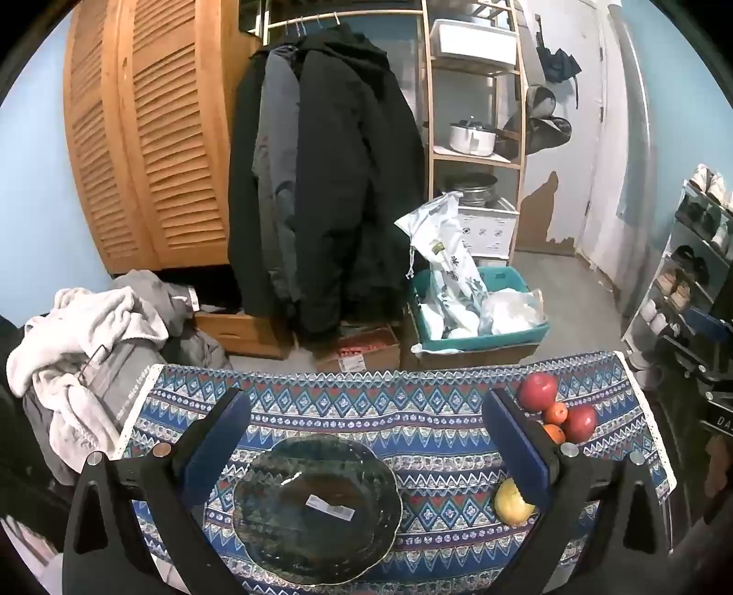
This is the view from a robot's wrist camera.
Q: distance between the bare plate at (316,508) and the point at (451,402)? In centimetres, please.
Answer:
28.8 centimetres
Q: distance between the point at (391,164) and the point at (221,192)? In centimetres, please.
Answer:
42.9 centimetres
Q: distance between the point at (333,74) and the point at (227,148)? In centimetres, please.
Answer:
30.2 centimetres
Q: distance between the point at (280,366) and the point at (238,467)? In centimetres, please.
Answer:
62.4 centimetres
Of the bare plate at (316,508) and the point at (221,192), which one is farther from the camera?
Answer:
the point at (221,192)
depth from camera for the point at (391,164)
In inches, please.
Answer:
22.5 inches
